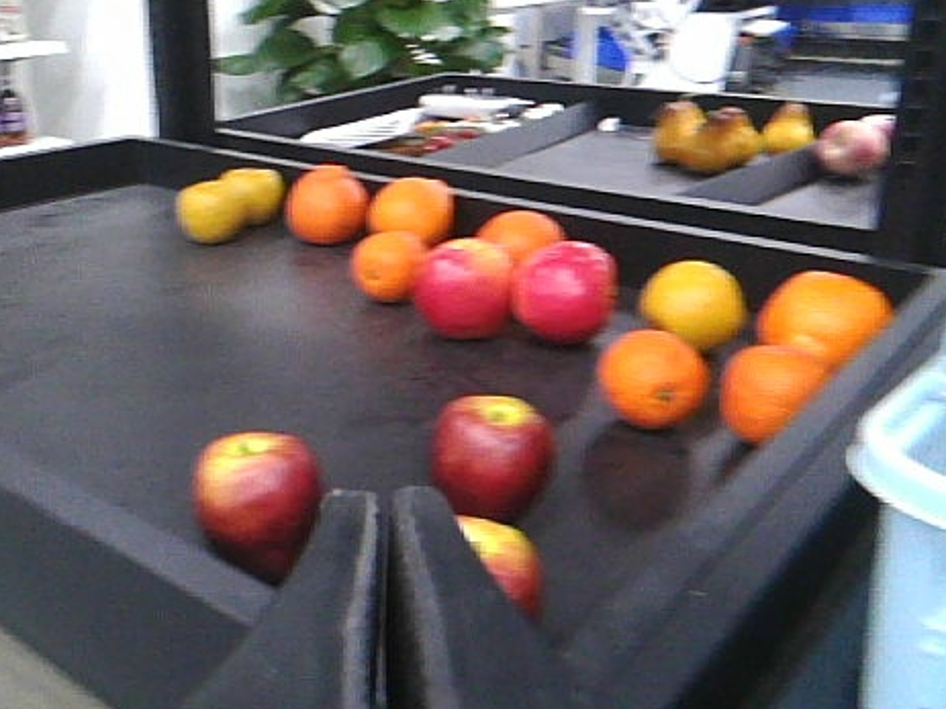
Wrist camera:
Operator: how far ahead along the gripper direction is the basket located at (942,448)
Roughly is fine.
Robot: Around 12 in forward.
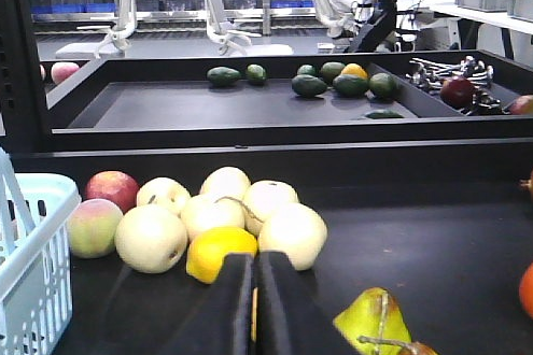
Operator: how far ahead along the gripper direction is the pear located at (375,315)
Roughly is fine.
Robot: Around 11 in forward.
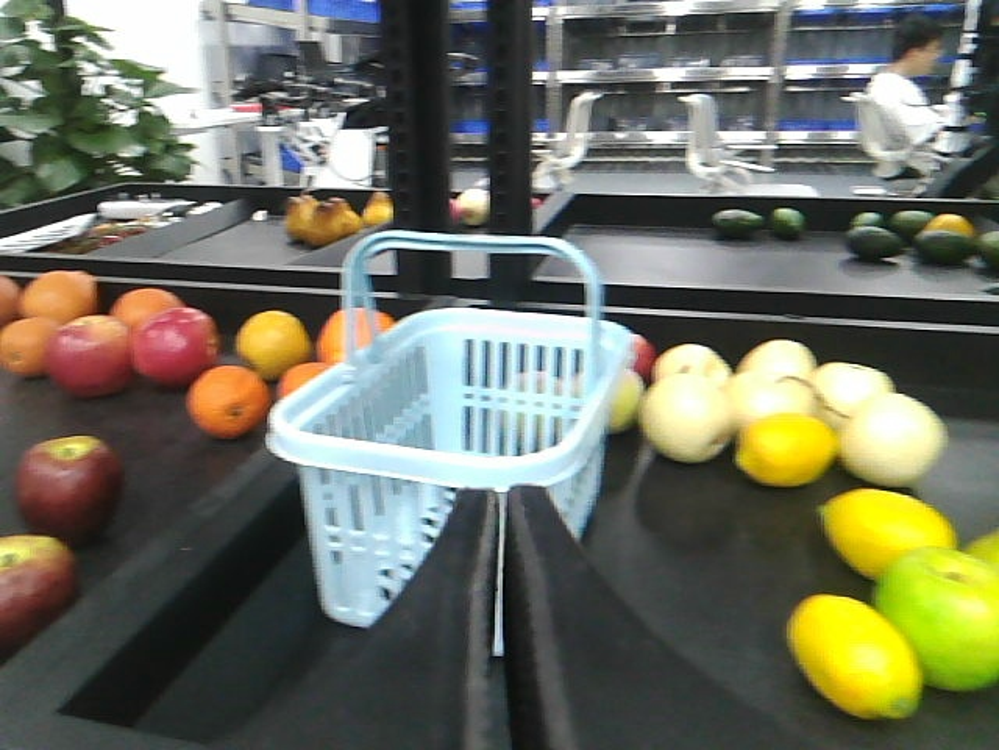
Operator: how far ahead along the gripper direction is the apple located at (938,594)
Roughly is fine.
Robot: Around 10 in forward.
